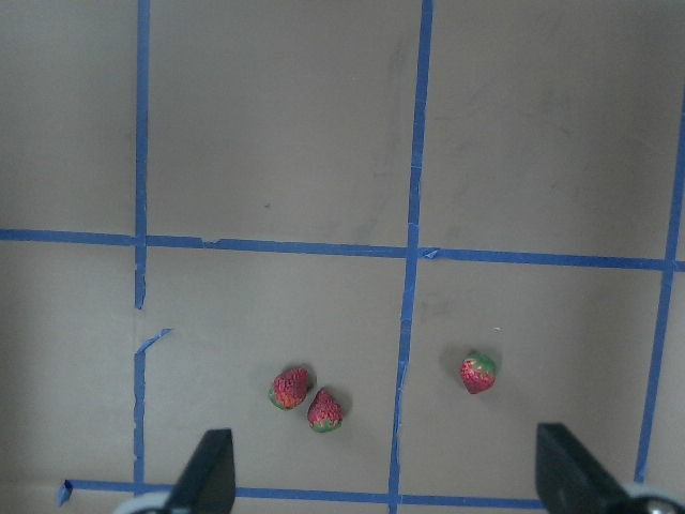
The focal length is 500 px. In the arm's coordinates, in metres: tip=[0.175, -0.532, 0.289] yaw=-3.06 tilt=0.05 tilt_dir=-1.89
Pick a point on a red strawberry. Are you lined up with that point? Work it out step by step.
Red strawberry: at (478, 369)
Going straight down, the gripper lands at: (355, 302)
Gap right in the picture ≈ 0.107 m
Gap up in the picture ≈ -0.059 m
Picture right, in the arm's axes = (cos(yaw), sin(yaw)) = (cos(-3.06), sin(-3.06)) = (-0.997, -0.082)
Picture up, in the arm's axes = (-sin(yaw), cos(yaw)) = (0.082, -0.997)
Move = gap right × picture right + gap up × picture up = 0.107 × (-0.997, -0.082) + (-0.059) × (0.082, -0.997) = (-0.112, 0.050) m
Goal = tip + move = (0.175, -0.532) + (-0.112, 0.050) = (0.063, -0.482) m
Length of the move = √((-0.112)² + 0.050²) = 0.123 m
Lined up (within 0.02 m)? 0.123 ≥ 0.02, so no
